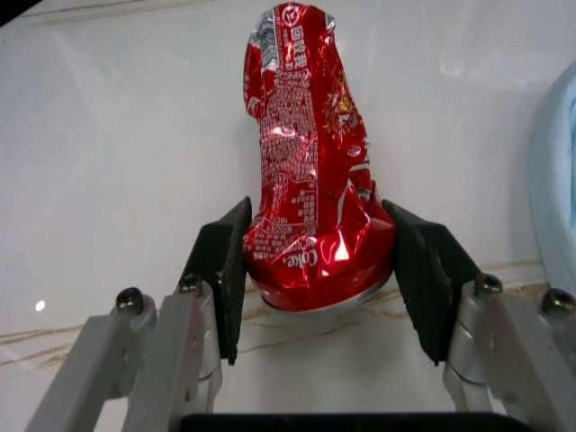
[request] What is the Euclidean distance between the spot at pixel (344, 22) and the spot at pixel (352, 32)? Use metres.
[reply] 0.020
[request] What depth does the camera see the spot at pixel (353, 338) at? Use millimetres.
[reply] 122
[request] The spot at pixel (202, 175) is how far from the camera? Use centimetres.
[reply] 18.4
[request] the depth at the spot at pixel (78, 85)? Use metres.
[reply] 0.280
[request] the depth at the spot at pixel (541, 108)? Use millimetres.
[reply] 174
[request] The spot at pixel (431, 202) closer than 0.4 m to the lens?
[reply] Yes
